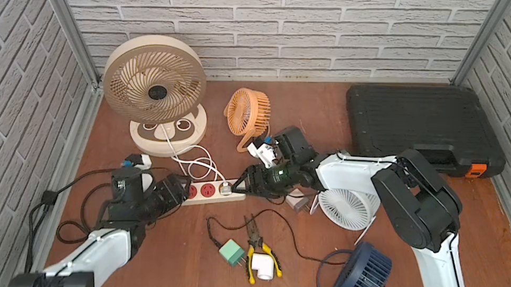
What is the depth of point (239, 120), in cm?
102.5
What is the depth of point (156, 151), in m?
1.042
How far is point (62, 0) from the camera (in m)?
1.019
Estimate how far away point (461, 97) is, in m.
1.092
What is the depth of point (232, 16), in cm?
108.6
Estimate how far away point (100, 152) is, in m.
1.049
